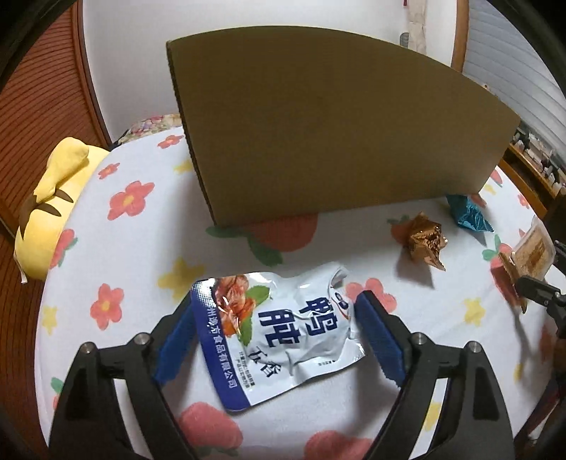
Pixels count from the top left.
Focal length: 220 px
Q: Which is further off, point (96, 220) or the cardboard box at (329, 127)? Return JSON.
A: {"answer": "point (96, 220)"}
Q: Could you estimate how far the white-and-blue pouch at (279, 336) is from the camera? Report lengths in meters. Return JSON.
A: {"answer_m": 0.091}
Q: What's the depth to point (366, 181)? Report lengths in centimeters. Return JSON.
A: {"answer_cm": 13.7}
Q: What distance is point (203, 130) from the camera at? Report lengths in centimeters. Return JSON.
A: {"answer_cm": 8.8}
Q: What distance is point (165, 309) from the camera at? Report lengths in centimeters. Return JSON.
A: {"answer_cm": 11.2}
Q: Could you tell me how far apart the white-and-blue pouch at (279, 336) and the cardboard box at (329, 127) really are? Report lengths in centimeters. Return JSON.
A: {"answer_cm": 10.3}
